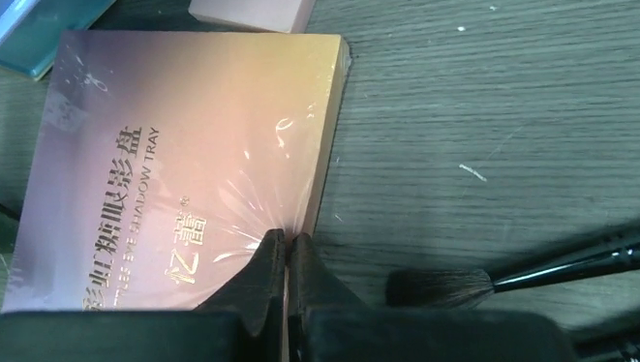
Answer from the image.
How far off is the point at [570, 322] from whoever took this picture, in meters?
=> 0.129 meters
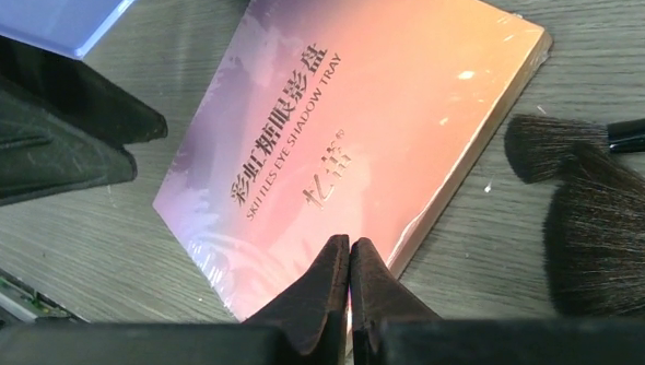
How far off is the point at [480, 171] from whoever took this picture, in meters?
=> 0.172 meters
